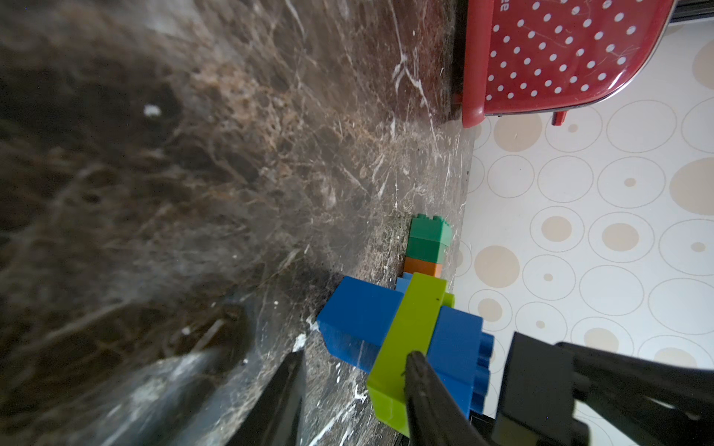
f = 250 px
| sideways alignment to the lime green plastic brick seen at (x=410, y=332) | right: 2.6 centimeters |
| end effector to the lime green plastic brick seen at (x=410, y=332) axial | 2.0 centimeters |
